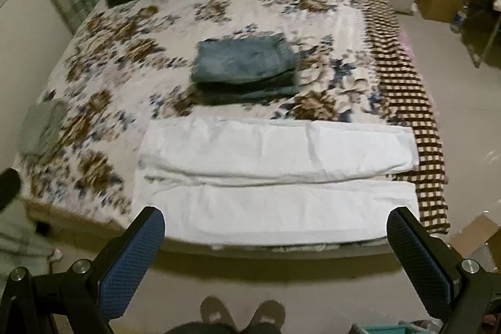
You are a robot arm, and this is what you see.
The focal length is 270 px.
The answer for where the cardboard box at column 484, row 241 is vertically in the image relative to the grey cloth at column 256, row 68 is down.
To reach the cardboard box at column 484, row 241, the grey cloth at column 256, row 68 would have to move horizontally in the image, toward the right.
